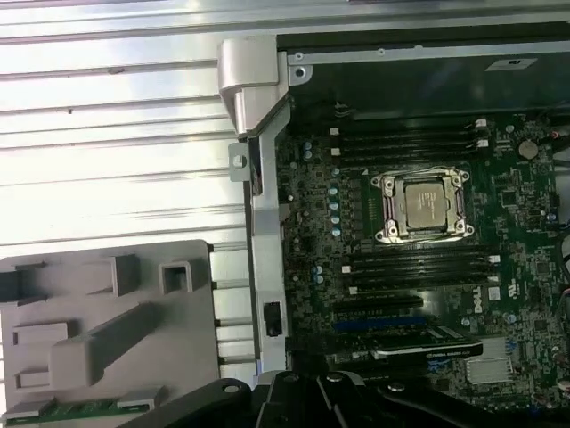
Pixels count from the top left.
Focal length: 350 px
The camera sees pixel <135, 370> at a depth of 359 mm.
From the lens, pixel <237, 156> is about 222 mm away.
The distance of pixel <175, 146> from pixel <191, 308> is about 170 mm.
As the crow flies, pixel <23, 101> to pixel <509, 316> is 556 mm.
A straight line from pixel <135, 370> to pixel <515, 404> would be 390 mm long.
